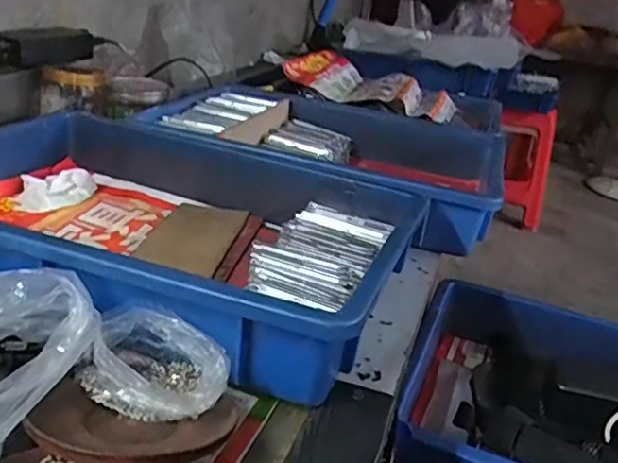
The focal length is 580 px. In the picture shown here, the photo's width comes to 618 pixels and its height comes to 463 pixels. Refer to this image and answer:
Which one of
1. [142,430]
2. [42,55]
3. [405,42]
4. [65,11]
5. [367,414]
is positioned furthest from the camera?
[405,42]

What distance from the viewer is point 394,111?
90.9cm

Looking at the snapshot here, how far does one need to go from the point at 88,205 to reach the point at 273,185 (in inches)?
7.85

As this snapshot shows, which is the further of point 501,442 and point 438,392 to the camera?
point 438,392

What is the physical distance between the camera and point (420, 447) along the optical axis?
1.555 feet

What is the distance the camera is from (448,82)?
1.54 meters

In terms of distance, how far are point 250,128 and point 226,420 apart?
1.638ft

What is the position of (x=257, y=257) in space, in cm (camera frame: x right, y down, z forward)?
(-4.5, 2.3, 51.4)

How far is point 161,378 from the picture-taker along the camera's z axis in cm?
38.3

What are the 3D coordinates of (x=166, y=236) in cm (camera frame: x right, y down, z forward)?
(-13.5, 0.5, 55.3)

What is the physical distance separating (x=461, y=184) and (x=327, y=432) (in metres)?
0.56

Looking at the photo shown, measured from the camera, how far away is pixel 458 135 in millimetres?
883

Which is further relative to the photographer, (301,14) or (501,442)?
(301,14)

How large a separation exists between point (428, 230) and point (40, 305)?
15.55 inches

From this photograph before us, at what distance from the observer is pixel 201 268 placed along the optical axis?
1.661 ft

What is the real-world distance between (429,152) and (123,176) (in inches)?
18.43

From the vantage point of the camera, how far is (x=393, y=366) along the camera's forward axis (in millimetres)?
444

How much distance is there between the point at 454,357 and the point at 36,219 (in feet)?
1.64

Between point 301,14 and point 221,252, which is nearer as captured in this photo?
point 221,252

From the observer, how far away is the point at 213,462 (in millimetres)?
333

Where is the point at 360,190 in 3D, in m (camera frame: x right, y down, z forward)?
(0.052, -0.042, 0.594)

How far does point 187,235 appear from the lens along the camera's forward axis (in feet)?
1.84

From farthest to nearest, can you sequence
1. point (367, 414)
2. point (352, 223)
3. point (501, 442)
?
1. point (352, 223)
2. point (501, 442)
3. point (367, 414)
